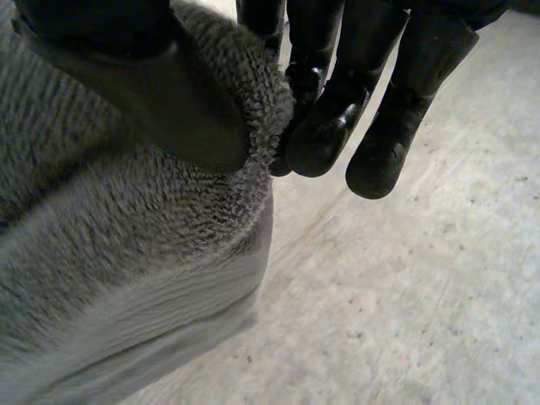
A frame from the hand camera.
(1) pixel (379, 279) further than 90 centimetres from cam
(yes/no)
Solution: No
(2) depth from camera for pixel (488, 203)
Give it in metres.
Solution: About 0.684 metres
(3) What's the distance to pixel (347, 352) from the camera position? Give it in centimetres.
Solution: About 53.6 centimetres
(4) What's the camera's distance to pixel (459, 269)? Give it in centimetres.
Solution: About 60.6 centimetres
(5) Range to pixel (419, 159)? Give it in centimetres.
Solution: About 77.0 centimetres
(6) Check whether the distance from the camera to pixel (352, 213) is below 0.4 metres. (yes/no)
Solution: No
